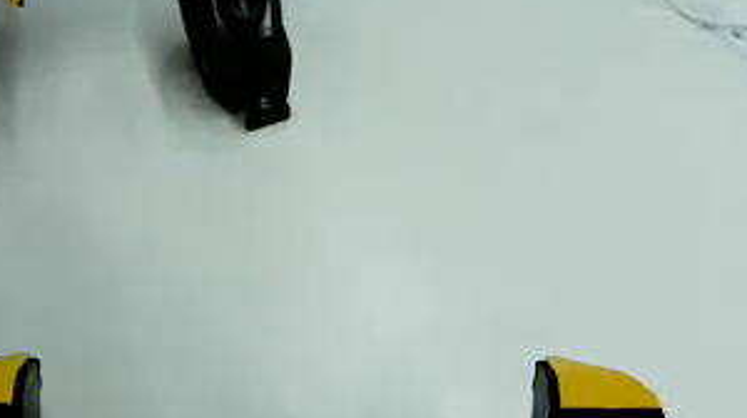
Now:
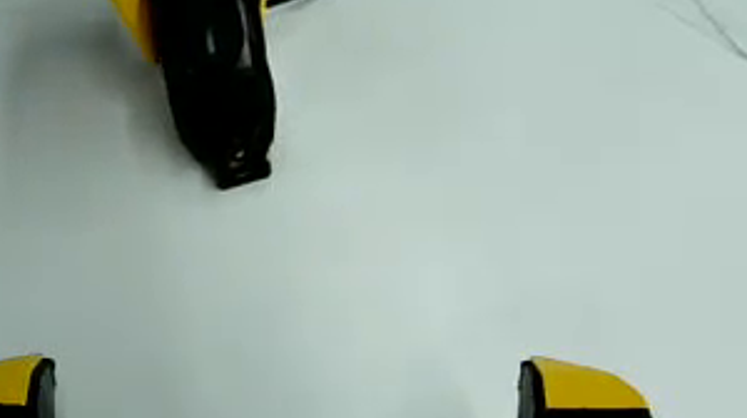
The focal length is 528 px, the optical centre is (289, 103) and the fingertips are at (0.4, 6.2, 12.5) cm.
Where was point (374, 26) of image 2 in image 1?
[348, 8]
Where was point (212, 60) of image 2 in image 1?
[242, 23]
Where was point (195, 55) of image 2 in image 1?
[227, 19]
